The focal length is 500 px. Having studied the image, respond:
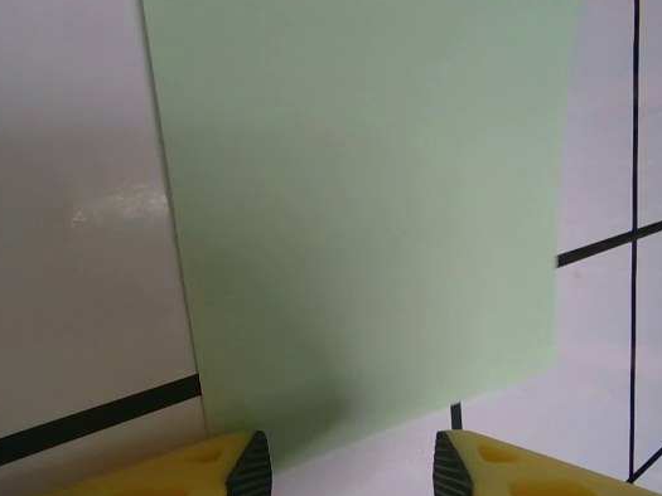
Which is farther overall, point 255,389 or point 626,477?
point 626,477

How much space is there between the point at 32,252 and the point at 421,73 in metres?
0.084

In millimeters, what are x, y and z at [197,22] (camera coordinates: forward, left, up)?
(82, 22, 37)

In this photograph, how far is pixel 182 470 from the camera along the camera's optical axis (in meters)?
0.072

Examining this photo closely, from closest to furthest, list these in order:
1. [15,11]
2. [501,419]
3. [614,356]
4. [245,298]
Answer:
[15,11] < [245,298] < [501,419] < [614,356]

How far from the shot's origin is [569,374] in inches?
6.23

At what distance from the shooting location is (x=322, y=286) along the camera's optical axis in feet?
0.327

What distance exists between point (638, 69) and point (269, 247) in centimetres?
15.3

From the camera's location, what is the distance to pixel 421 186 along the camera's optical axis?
0.373ft

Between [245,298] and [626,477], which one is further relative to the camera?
[626,477]

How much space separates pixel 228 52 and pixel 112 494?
70mm

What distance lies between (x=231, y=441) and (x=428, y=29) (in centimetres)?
9.4

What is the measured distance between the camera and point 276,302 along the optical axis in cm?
9.4

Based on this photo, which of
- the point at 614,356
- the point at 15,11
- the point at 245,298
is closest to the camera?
the point at 15,11

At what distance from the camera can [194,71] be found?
0.271 ft

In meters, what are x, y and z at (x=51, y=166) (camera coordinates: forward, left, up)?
(0.072, 0.040, 0.011)

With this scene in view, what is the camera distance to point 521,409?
14.4cm

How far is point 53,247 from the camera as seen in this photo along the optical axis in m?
0.072

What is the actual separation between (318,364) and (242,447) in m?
0.025

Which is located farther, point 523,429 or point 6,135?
point 523,429

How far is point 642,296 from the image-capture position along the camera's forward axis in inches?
7.31

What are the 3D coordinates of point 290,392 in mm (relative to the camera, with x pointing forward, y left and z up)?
(97, 8, -28)
